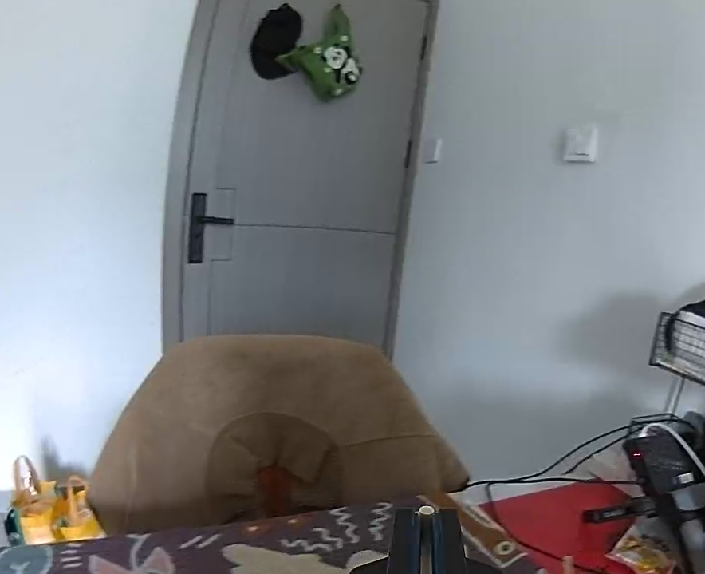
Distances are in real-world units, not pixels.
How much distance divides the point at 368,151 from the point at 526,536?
4.922 ft

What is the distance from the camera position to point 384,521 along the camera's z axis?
1.811 feet

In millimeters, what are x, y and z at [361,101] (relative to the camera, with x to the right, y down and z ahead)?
(15, -688, 1730)

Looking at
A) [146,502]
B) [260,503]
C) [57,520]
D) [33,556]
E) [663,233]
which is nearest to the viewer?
[33,556]

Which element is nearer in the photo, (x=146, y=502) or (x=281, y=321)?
(x=146, y=502)

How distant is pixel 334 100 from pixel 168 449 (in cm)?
139.0

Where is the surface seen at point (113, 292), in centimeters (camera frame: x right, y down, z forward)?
(-81.2, -1.8, 153.7)

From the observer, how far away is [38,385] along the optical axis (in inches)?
57.81

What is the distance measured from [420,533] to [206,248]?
63.90 inches

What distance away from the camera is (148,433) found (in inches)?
25.58

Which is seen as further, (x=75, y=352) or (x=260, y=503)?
(x=75, y=352)

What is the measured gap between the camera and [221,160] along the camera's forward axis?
1595 millimetres

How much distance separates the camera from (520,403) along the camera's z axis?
1229mm

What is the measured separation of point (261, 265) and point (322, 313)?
0.985 ft

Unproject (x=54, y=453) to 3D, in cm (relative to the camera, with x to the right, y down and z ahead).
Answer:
(-113.9, 53.9, 151.9)

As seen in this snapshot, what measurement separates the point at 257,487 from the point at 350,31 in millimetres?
1545

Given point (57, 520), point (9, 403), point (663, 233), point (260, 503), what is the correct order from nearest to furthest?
point (260, 503) < point (663, 233) < point (57, 520) < point (9, 403)

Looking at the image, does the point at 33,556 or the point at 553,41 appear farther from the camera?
the point at 553,41

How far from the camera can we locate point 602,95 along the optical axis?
100.9 centimetres

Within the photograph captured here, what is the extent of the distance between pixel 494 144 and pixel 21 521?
1.776m

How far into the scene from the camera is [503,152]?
135.4 centimetres

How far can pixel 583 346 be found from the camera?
1.038 meters

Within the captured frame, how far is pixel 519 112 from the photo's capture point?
4.249ft
